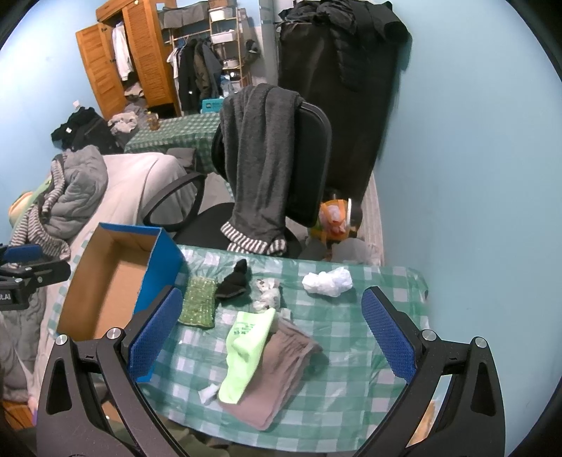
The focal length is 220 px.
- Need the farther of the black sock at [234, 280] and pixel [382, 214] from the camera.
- pixel [382, 214]
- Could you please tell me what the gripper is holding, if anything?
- The gripper's jaws are open and it isn't holding anything.
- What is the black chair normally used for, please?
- Sitting on
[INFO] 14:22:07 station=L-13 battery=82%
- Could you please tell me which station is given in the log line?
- The station given is L-13.
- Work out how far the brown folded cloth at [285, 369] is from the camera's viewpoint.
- ~289 mm
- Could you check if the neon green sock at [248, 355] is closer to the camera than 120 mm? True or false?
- false
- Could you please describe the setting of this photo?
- It is a lived-in room with furniture and clothes in the background.
